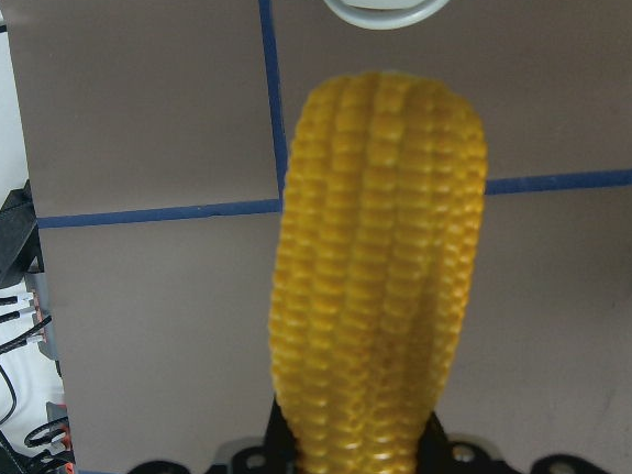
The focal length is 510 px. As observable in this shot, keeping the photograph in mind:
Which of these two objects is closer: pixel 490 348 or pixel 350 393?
pixel 350 393

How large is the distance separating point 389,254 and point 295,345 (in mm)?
31

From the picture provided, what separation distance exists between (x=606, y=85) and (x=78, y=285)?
43.0cm

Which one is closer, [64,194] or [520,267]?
[520,267]

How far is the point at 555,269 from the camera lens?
33.0cm

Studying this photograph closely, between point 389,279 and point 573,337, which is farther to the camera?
point 573,337

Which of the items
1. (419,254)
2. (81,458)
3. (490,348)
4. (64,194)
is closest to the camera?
(419,254)

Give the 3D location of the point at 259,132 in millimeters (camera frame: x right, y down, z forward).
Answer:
(-41, -77, 374)

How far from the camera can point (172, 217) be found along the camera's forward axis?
0.41 metres

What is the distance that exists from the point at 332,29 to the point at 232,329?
23.8 cm

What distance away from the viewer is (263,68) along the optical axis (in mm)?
366

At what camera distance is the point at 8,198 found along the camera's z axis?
20.17 inches

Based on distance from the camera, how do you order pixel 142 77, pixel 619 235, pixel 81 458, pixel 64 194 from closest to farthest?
pixel 619 235 → pixel 142 77 → pixel 64 194 → pixel 81 458

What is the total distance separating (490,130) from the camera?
0.33 m

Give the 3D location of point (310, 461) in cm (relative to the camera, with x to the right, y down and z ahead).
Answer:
(-0.1, 5.3, 12.1)

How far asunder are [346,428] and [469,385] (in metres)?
0.27

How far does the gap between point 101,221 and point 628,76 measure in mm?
397

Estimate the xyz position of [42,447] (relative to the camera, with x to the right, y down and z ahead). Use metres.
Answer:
(-0.292, 0.224, 0.540)

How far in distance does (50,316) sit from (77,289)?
0.05 meters

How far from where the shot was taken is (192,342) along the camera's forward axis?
0.42 metres

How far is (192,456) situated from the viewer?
0.44 metres

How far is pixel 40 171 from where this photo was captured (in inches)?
17.29

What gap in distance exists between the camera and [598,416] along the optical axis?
33.6cm
